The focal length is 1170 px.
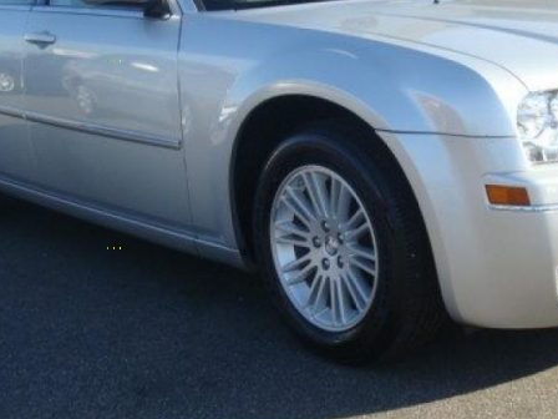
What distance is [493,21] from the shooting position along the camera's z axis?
413cm

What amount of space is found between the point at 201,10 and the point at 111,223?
44.9 inches

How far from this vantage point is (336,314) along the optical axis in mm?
4172

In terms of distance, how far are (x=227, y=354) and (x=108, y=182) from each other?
1.15 m

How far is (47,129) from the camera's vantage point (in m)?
5.54

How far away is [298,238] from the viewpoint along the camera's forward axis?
169 inches

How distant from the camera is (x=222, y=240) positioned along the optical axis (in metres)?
4.59

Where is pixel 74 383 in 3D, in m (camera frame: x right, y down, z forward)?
(-0.72, 0.61, 4.20)

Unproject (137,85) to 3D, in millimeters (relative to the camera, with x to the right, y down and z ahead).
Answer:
(-575, -506, 4797)

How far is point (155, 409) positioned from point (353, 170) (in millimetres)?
1028

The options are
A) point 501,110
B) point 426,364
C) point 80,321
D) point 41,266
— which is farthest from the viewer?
point 41,266

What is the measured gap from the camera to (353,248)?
405 cm

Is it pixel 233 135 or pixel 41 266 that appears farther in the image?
pixel 41 266

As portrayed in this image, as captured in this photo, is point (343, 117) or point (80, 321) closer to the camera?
point (343, 117)

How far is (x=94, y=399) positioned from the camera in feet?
13.2

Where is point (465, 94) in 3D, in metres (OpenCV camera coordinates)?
(0.57, -0.35, 3.53)

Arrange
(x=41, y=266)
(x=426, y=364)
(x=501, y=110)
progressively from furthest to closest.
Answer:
1. (x=41, y=266)
2. (x=426, y=364)
3. (x=501, y=110)

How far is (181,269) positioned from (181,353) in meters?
1.18

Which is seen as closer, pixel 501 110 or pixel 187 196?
pixel 501 110

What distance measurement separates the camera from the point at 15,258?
19.7ft

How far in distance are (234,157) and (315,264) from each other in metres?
0.52

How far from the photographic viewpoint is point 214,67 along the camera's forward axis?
4.43 m

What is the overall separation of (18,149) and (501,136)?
3.12 m
